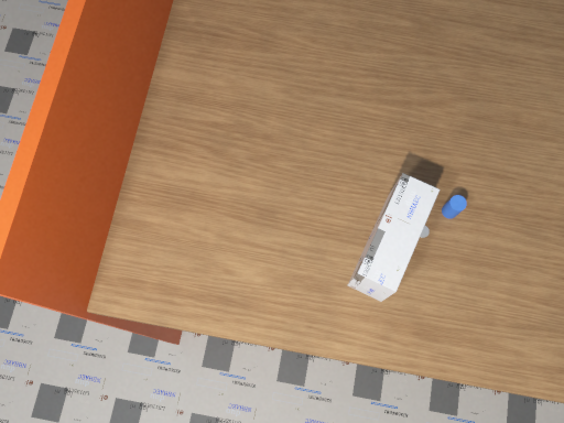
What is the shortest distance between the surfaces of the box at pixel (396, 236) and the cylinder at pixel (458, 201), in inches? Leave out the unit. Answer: 1.4
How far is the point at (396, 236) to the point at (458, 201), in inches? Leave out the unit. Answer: 5.9
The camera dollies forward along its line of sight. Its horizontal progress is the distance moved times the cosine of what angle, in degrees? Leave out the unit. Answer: 74
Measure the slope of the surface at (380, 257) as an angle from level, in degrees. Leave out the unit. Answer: 0
